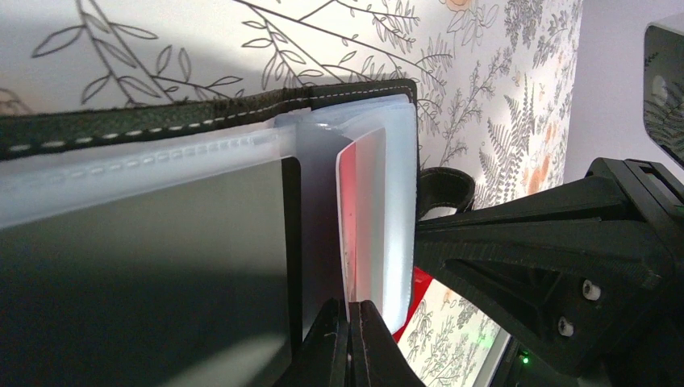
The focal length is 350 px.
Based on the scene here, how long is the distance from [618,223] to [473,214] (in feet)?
0.158

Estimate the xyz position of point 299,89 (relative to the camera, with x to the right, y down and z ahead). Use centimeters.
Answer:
(-1.2, -2.9, 9.6)

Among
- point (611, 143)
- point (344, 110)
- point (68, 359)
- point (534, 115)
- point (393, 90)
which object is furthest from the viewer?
point (611, 143)

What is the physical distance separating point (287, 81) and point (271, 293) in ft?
0.191

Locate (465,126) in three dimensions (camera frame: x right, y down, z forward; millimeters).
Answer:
(65, -35, 187)

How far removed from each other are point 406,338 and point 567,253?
0.095 m

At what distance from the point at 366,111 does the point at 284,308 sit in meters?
0.064

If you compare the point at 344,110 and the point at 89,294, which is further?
the point at 344,110

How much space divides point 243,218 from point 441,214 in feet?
0.387

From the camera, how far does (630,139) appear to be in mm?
462

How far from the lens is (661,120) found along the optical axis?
0.407 ft

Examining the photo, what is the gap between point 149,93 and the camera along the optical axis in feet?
0.224

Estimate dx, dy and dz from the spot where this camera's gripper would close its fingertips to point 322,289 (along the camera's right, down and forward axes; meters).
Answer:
(-0.008, -0.005, 0.011)

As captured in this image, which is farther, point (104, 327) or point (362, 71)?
point (362, 71)

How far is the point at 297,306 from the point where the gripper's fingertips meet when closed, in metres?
0.019

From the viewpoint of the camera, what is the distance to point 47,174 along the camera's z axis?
5.7 cm

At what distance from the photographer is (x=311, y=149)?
9.7cm

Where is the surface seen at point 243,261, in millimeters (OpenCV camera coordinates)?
(-26, 18, 89)

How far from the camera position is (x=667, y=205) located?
122 mm

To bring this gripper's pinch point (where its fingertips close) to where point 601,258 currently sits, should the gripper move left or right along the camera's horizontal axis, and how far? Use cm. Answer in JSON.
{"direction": "right", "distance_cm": 8.0}

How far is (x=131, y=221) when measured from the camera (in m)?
0.068

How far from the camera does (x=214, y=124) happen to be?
78 millimetres

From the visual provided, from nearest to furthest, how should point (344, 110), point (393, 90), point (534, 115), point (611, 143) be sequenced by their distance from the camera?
1. point (344, 110)
2. point (393, 90)
3. point (534, 115)
4. point (611, 143)

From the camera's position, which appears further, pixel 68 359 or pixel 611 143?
pixel 611 143

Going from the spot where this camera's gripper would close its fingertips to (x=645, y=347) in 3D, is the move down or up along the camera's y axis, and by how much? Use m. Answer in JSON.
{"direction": "down", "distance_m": 0.019}

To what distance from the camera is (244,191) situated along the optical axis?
3.40 inches
